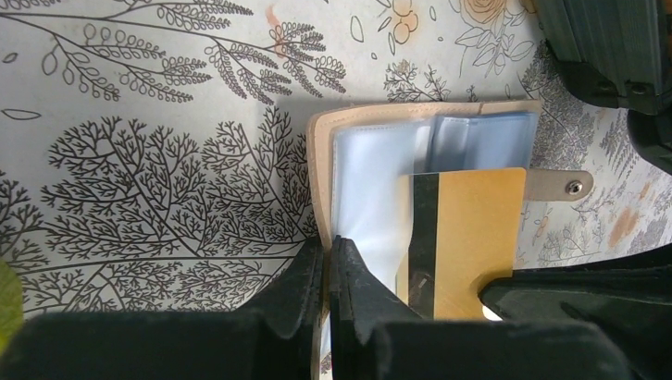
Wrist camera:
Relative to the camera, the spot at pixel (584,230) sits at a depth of 13.7 inches.
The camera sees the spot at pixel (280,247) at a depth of 5.7 inches.
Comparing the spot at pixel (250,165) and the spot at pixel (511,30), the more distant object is the spot at pixel (511,30).
